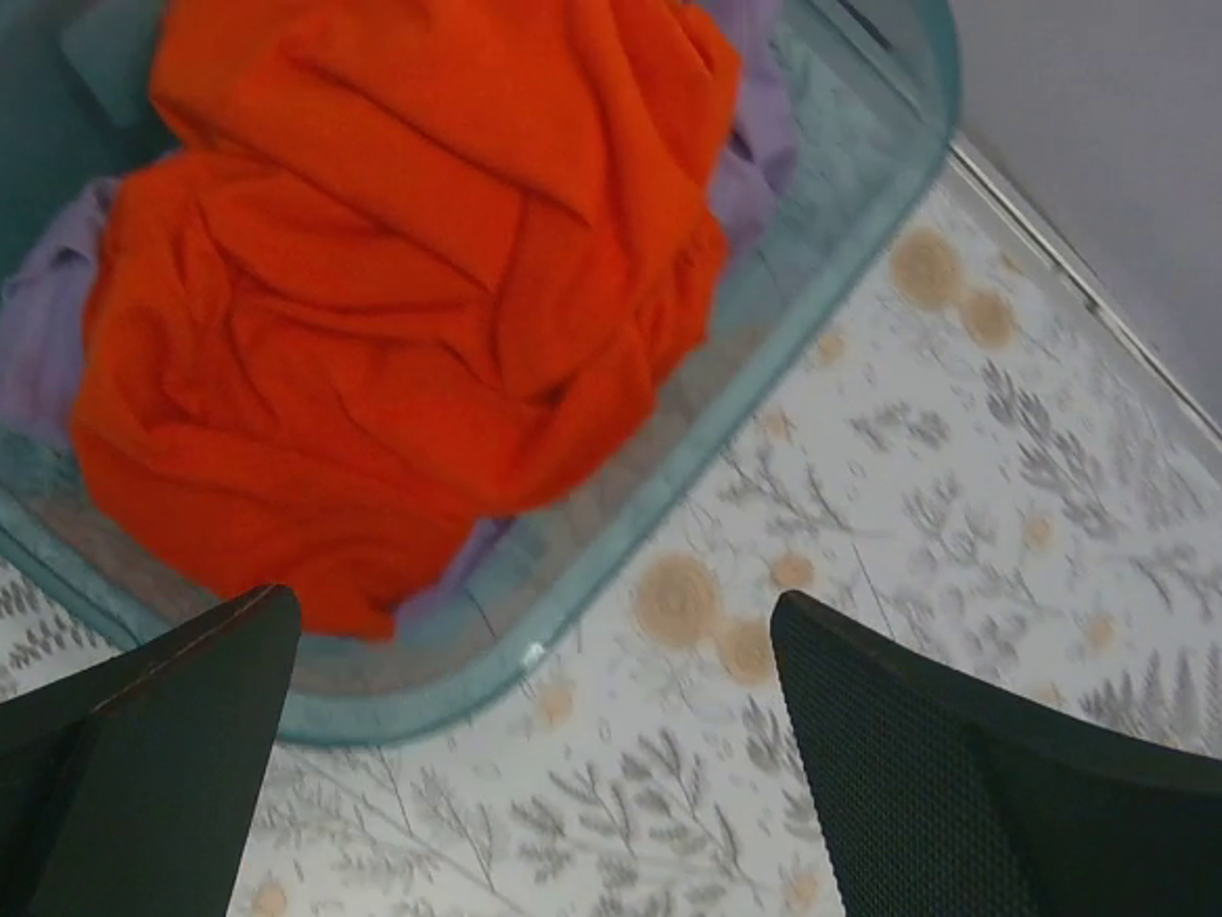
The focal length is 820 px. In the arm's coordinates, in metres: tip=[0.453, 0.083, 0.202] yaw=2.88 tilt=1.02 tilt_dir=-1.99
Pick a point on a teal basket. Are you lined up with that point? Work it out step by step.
Teal basket: pixel (15, 103)
Where the gripper would land if lowered vertically: (426, 610)
Offset right in the picture ≈ -0.137 m
Offset up in the picture ≈ 0.156 m
Picture right, in the arm's axes = (cos(yaw), sin(yaw)) = (cos(2.88), sin(2.88)) = (-0.966, 0.259)
Picture up, in the arm's axes = (-sin(yaw), cos(yaw)) = (-0.259, -0.966)
Move = offset right × picture right + offset up × picture up = -0.137 × (-0.966, 0.259) + 0.156 × (-0.259, -0.966) = (0.092, -0.186) m
Target = tip + move = (0.453, 0.083) + (0.092, -0.186) = (0.545, -0.103) m
Distance to move = √(0.092² + (-0.186)²) = 0.208 m
Lined up (within 0.02 m)? 0.208 ≥ 0.02, so no
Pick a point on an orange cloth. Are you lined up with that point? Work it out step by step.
Orange cloth: pixel (411, 283)
Where the gripper would land if lowered vertically: (426, 610)
Offset right in the picture ≈ -0.013 m
Offset up in the picture ≈ 0.107 m
Picture right, in the arm's axes = (cos(yaw), sin(yaw)) = (cos(2.88), sin(2.88)) = (-0.966, 0.259)
Picture up, in the arm's axes = (-sin(yaw), cos(yaw)) = (-0.259, -0.966)
Move = offset right × picture right + offset up × picture up = -0.013 × (-0.966, 0.259) + 0.107 × (-0.259, -0.966) = (-0.015, -0.107) m
Target = tip + move = (0.453, 0.083) + (-0.015, -0.107) = (0.438, -0.024) m
Distance to move = √((-0.015)² + (-0.107)²) = 0.108 m
Lined up (within 0.02 m)? 0.108 ≥ 0.02, so no
